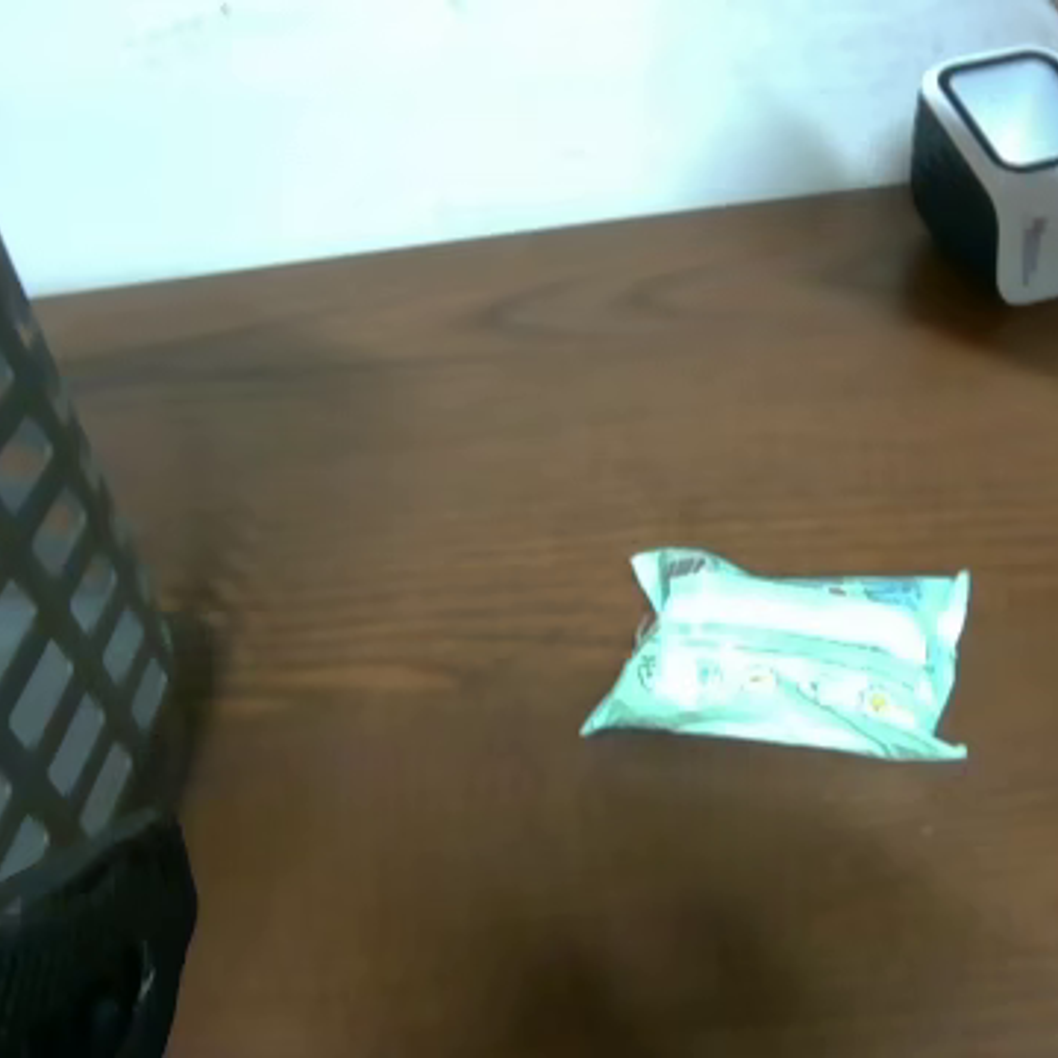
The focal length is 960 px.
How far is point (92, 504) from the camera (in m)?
0.263
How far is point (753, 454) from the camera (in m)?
0.426
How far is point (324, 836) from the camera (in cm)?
30.8
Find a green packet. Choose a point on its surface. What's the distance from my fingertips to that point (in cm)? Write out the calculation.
Where the fingertips would meet: pixel (633, 867), depth ≈ 9.5 cm
Green packet: pixel (797, 662), depth ≈ 31.9 cm
Forward = object depth - fingertip depth = 31.9 - 9.5 = 22.4 cm
Right of the fingertips ≈ 5.3 cm
Down from the fingertips ≈ 1.1 cm
Total distance = √(forward² + right² + down²) = √(22.4² + 5.3² + 1.1²) = 23.0 cm
